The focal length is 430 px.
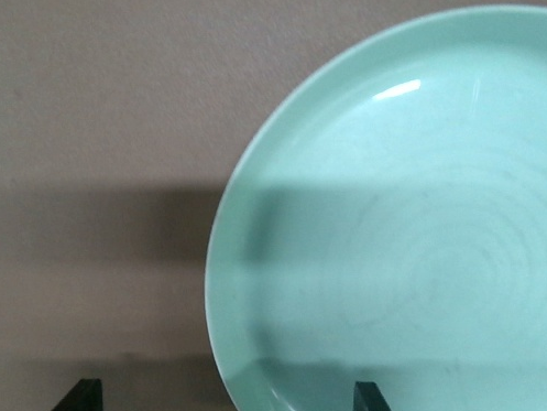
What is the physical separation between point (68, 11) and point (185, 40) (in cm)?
4.1

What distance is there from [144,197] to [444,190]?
10.8cm

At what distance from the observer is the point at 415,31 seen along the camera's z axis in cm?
14.0

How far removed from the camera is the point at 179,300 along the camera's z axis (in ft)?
0.526

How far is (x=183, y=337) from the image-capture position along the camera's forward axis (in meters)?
0.162

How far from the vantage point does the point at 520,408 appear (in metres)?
0.169

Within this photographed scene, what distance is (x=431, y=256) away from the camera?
0.523 ft

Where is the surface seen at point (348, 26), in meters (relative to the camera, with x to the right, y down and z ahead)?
(0.025, -0.060, 0.148)

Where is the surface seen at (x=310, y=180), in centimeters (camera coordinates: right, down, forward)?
(1.3, -0.9, 15.5)

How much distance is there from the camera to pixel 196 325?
0.531ft

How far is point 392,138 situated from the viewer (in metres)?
0.153

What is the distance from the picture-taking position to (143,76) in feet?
0.488

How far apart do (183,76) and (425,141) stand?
8.8 cm

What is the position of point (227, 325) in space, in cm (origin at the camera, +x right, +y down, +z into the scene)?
(-1.7, 4.4, 15.4)

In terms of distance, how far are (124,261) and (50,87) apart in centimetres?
6.7

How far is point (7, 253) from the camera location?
0.156 m

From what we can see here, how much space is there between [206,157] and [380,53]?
2.67 inches

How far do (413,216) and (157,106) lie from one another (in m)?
0.100
